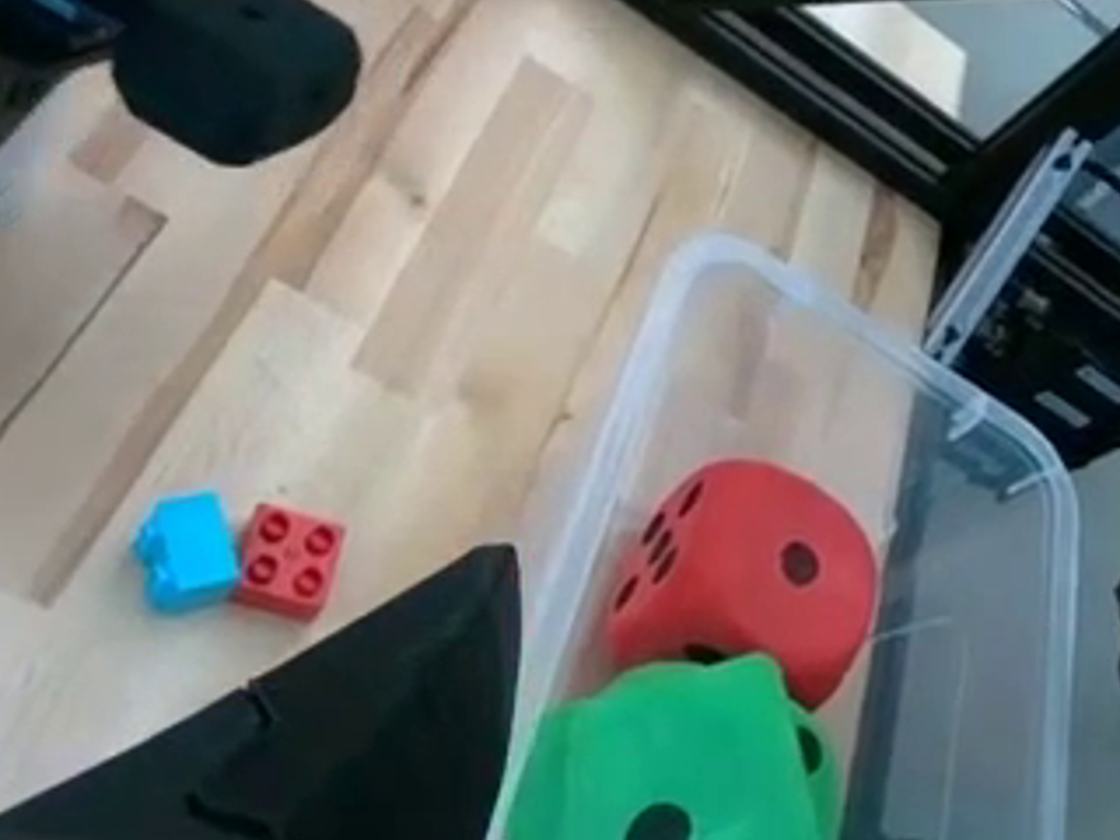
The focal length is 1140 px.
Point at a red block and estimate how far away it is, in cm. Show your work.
Pixel: (288, 551)
Edge pixels: (274, 609), (300, 511)
Apparent size = √((300 - 274)² + (609 - 511)²) = 101 px
Actual size ≈ 3.5 cm
Depth = focal length · actual size / apparent size = 1140 · 3.5 / 101 = 39.5 cm
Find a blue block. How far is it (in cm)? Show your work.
Pixel: (187, 547)
Edge pixels: (171, 498), (202, 605)
Apparent size = √((202 - 171)² + (605 - 498)²) = 111 px
Actual size ≈ 3.7 cm
Depth = focal length · actual size / apparent size = 1140 · 3.7 / 111 = 38.0 cm
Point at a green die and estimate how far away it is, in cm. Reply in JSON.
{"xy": [670, 831], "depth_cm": 29.1}
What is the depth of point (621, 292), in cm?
55.6
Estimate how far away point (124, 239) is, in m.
0.433
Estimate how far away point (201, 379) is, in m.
0.426
